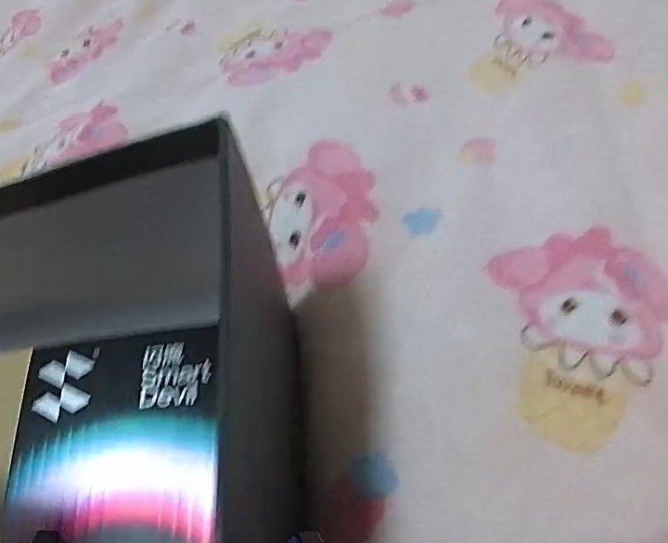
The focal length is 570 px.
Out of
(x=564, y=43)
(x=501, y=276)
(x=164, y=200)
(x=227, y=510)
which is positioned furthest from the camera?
(x=564, y=43)

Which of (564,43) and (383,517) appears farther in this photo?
(564,43)

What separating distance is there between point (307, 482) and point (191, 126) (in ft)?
0.42

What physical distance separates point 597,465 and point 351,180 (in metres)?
0.17

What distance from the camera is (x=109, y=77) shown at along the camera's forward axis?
0.41m

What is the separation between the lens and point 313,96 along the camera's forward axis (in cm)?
33.9

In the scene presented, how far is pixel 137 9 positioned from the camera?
470 millimetres

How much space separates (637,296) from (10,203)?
23.8 cm

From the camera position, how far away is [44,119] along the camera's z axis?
0.39 metres

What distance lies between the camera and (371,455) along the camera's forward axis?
19.0 centimetres

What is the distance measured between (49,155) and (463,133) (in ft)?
0.86

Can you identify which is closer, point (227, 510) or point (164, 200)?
point (227, 510)

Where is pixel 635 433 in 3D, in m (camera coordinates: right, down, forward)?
(0.104, 0.046, 0.169)

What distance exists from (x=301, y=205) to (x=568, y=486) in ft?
0.58

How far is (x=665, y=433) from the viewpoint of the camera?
0.17m

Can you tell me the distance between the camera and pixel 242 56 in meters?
0.39

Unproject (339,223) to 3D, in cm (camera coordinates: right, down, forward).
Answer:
(0.3, -2.2, 26.7)

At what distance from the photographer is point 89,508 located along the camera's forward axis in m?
0.17

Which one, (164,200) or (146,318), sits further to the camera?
(146,318)

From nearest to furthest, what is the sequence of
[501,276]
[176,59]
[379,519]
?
1. [379,519]
2. [501,276]
3. [176,59]

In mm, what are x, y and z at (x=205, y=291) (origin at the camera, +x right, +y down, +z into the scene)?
(-53, 8, 233)

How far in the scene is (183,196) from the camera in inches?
7.78

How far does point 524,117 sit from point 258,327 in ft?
0.66
